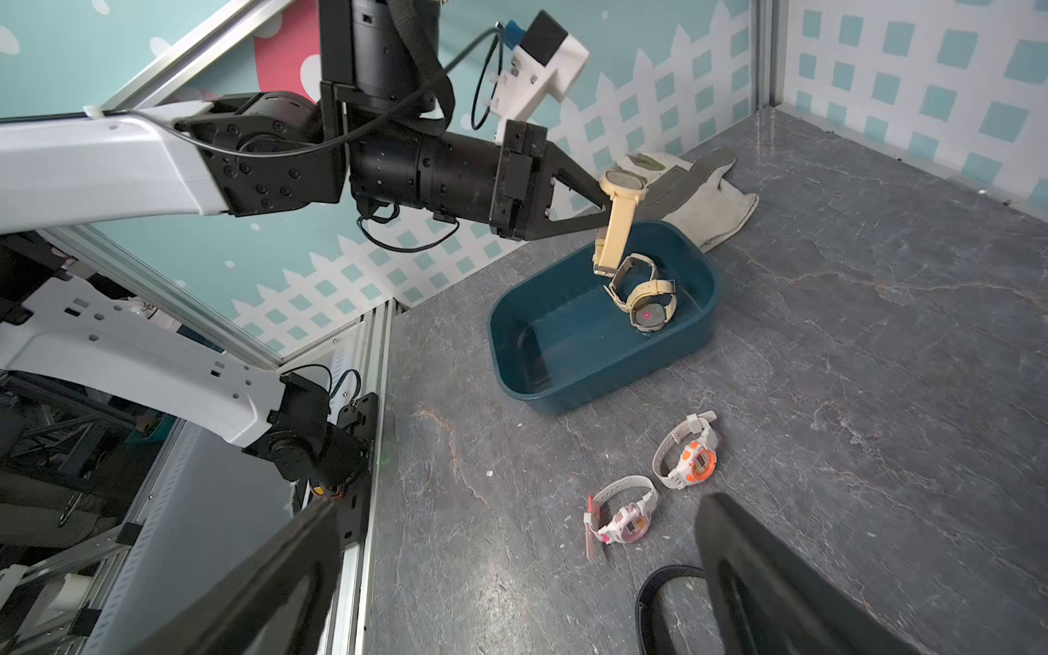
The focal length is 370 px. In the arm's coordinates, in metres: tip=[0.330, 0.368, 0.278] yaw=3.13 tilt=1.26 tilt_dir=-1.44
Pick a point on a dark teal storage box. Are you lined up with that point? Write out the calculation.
Dark teal storage box: at (569, 351)
Going straight down, the gripper lands at: (662, 639)
Error right in the picture ≈ -0.045 m
Error up in the picture ≈ 0.261 m
Picture right, in the arm's axes = (cos(yaw), sin(yaw)) = (cos(3.13), sin(3.13)) = (-1.000, 0.012)
Picture up, in the arm's axes = (-sin(yaw), cos(yaw)) = (-0.012, -1.000)
Move = error right × picture right + error up × picture up = -0.045 × (-1.000, 0.012) + 0.261 × (-0.012, -1.000) = (0.042, -0.262) m
Goal = tip + move = (0.330, 0.368) + (0.042, -0.262) = (0.372, 0.106) m
Length of the move = √(0.042² + (-0.262)²) = 0.265 m
Lined up (within 0.02 m)? 0.265 ≥ 0.02, so no
